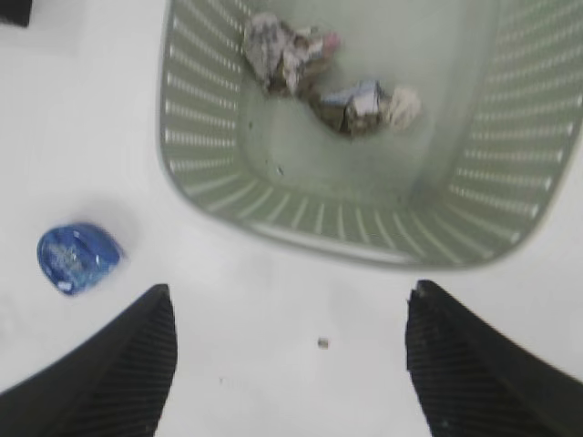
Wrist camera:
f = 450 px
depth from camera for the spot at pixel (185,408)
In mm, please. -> 275 mm
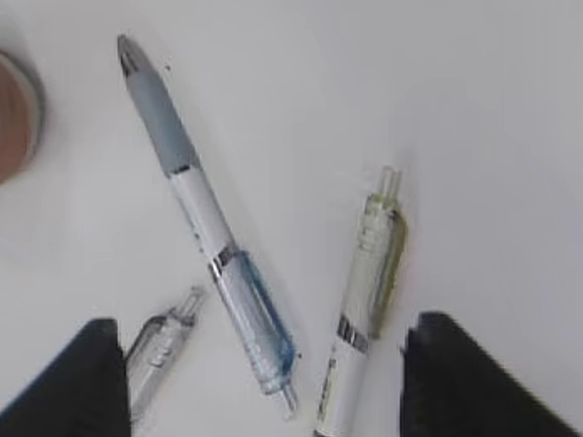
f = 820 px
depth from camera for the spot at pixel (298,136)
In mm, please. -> 295 mm
